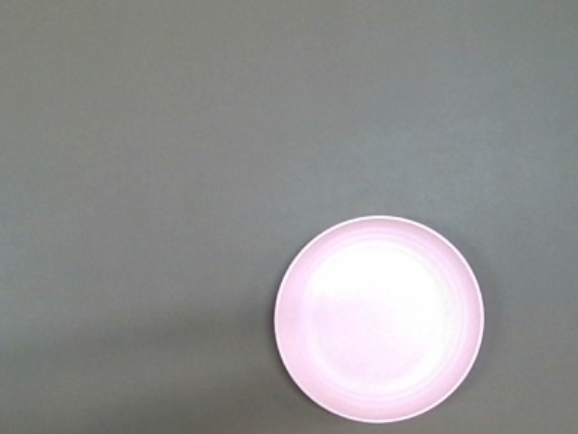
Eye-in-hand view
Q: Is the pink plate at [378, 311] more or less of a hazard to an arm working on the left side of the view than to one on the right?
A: less
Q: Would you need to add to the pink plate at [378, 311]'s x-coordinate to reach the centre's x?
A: no
